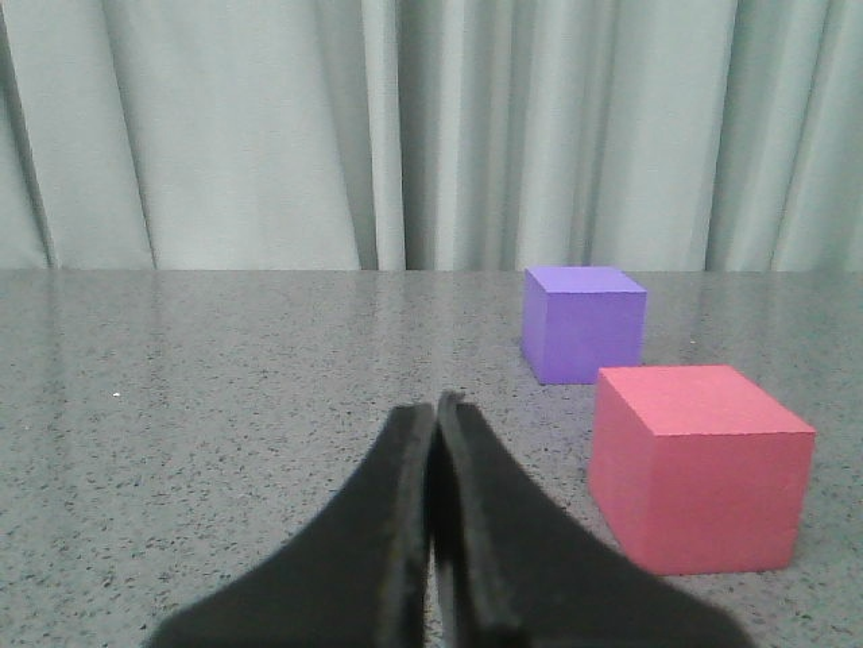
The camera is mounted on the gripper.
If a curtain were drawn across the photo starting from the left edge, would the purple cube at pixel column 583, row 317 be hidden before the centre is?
no
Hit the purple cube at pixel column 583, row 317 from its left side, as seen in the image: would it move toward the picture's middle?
no
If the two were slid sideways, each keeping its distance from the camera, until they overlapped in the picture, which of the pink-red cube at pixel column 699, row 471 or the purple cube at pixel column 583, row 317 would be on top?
the pink-red cube
